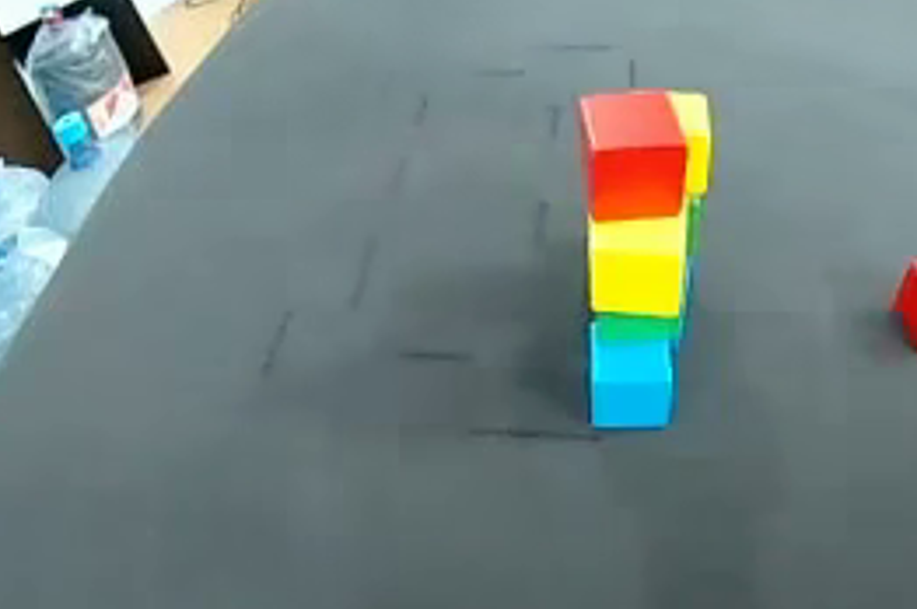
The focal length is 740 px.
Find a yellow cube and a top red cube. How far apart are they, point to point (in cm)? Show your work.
Yellow cube: pixel (638, 253), depth ≈ 22.8 cm
Top red cube: pixel (631, 131), depth ≈ 21.4 cm
Offset in the image plane ≈ 3.6 cm
Depth offset = 22.8 - 21.4 = 1.4 cm
Total distance = sqrt(offset in the image plane^2 + depth offset^2) = sqrt(3.6^2 + 1.4^2) = 3.9 cm
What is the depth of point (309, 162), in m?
0.412
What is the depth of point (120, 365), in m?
0.329
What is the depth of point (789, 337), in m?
0.313
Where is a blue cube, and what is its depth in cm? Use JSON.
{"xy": [631, 369], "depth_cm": 27.2}
